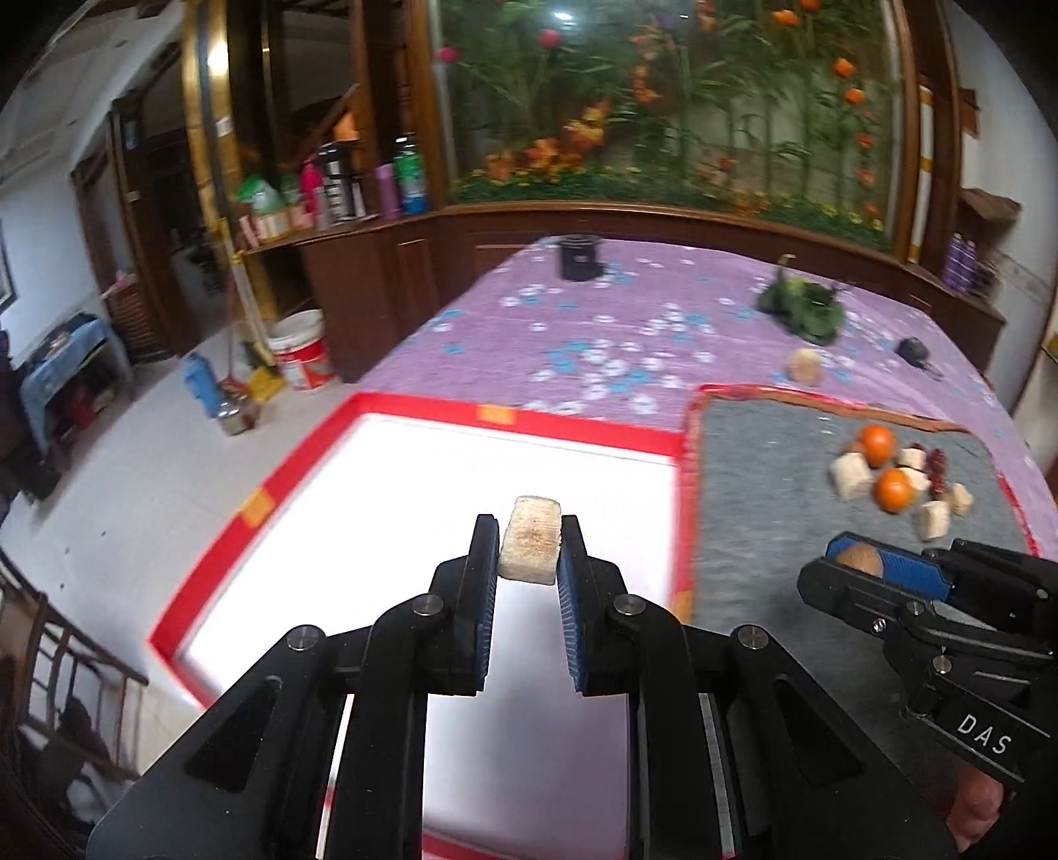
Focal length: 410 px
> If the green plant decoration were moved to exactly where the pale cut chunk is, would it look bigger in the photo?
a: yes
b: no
a: yes
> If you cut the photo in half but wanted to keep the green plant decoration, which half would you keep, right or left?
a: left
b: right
b: right
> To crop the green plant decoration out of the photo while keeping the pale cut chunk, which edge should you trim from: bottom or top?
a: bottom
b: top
b: top
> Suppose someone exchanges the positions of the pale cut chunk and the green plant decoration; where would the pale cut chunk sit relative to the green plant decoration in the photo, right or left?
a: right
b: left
a: right
